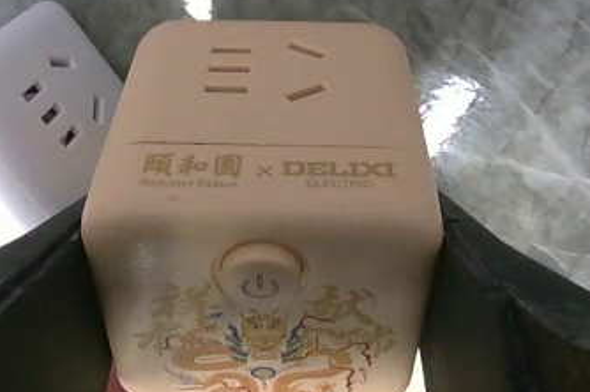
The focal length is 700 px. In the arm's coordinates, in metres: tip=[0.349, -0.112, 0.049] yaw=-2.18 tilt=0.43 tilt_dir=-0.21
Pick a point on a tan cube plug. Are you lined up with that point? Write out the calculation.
Tan cube plug: at (262, 218)
Going straight down, the gripper lands at: (300, 112)
Error right in the picture ≈ 0.009 m, ignoring height (the point only appears left of the landing spot because of the viewpoint)
Error up in the picture ≈ 0.026 m, ignoring height (the point only appears below the landing spot because of the viewpoint)
Picture right, in the arm's axes = (cos(yaw), sin(yaw)) = (cos(-2.18), sin(-2.18)) = (-0.572, -0.820)
Picture up, in the arm's axes = (-sin(yaw), cos(yaw)) = (0.820, -0.572)
Move = error right × picture right + error up × picture up = 0.009 × (-0.572, -0.820) + 0.026 × (0.820, -0.572) = (0.016, -0.022) m
Goal = tip + move = (0.349, -0.112) + (0.016, -0.022) = (0.365, -0.134) m
Distance to move = √(0.016² + (-0.022)²) = 0.027 m
Lined up (within 0.02 m)? 0.027 ≥ 0.02, so no
